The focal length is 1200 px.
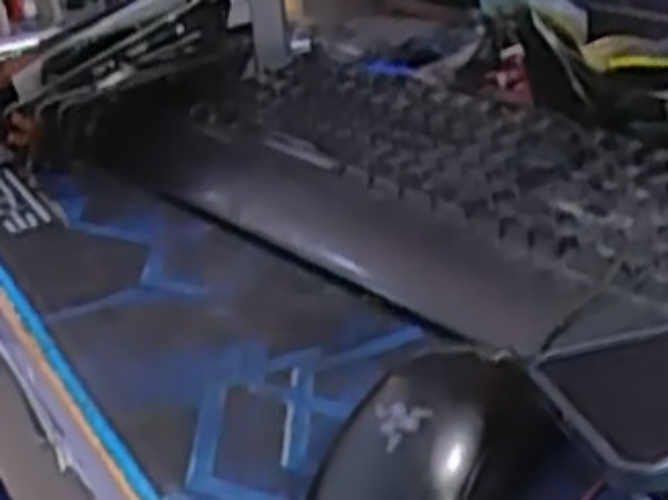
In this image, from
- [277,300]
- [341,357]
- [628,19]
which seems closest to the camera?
[341,357]

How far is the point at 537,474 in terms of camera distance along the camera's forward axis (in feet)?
1.512

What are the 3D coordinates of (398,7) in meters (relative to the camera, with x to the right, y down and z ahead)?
(0.055, -0.212, 1.072)

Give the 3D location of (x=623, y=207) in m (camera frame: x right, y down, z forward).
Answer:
(0.145, -0.021, 0.630)

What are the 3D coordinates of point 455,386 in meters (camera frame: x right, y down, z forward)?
(0.047, 0.053, 0.478)

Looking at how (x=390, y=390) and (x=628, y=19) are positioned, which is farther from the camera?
(x=628, y=19)

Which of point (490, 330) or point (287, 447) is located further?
point (490, 330)

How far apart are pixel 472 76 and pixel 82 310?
0.332 m

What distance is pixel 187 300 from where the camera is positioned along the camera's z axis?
0.643 metres

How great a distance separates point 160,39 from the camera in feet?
2.713

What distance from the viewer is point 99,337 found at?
0.626 m

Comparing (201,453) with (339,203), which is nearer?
(201,453)

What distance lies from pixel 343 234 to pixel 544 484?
25.0 cm

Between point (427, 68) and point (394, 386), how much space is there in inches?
17.32

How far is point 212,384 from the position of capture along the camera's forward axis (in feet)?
1.808

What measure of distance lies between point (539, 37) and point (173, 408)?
400mm

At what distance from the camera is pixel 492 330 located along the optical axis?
572 mm

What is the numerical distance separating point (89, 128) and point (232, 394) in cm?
32.4

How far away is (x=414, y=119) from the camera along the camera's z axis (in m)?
0.762

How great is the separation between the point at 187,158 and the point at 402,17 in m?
0.349

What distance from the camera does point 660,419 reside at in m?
0.478

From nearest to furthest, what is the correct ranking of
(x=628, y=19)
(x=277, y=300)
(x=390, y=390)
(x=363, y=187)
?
(x=390, y=390), (x=277, y=300), (x=363, y=187), (x=628, y=19)

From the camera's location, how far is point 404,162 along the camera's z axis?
69.1 cm
